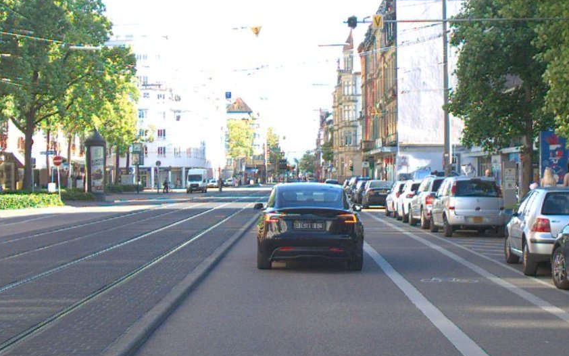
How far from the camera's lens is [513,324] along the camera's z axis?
485 inches

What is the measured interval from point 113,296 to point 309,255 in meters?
4.14

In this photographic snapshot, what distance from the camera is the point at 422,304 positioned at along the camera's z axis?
1418 cm

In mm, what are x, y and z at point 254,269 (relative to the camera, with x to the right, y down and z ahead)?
(-536, 1555, 19514)

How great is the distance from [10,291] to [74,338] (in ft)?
17.7

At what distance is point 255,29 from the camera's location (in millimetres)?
31446

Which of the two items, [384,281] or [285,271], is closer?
[384,281]

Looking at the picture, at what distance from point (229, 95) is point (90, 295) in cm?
4234

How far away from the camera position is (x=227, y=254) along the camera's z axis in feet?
75.0

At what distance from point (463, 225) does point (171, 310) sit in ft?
60.3

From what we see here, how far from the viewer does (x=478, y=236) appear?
30829mm

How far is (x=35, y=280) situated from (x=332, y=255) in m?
4.73

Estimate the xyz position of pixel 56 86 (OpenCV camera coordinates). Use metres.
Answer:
(-15.96, -6.13, 77.04)

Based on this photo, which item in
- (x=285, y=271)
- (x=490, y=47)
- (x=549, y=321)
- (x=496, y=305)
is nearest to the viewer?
(x=549, y=321)

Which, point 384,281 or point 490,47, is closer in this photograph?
point 384,281

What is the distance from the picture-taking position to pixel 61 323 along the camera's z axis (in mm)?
12124

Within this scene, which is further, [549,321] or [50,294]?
[50,294]

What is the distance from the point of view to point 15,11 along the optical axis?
7079cm

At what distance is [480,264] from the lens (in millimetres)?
20887

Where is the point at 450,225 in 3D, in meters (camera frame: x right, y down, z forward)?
(4.59, 1.26, 30.09)

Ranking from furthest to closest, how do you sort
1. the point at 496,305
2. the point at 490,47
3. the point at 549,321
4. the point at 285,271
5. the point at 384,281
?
the point at 490,47 > the point at 285,271 > the point at 384,281 > the point at 496,305 > the point at 549,321

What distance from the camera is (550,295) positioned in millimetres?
15448

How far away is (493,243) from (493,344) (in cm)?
1716
